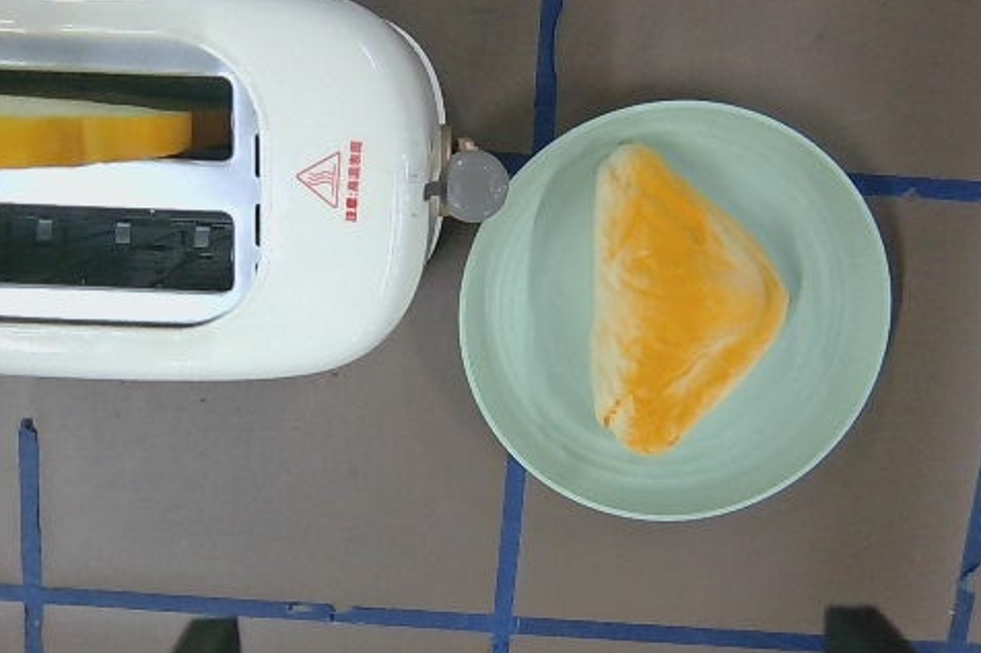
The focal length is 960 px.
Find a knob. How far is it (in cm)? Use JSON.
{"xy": [477, 176], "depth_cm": 32.1}
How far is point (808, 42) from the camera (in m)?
0.441
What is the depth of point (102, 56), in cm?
29.1
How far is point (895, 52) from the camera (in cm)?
44.2
